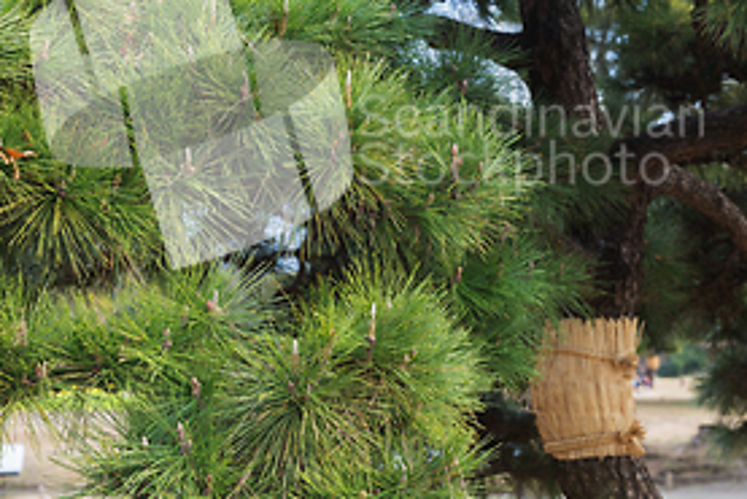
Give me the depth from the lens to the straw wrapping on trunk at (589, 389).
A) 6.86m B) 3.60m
B) 3.60m

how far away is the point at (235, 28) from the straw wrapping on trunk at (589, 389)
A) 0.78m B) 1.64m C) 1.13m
B) 1.64m

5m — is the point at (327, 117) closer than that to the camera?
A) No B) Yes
B) Yes

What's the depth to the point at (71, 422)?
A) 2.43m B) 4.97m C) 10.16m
A) 2.43m

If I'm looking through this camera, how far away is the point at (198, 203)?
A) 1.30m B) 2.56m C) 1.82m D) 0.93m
B) 2.56m

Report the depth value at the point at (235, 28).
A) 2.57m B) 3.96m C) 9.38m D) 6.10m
A) 2.57m

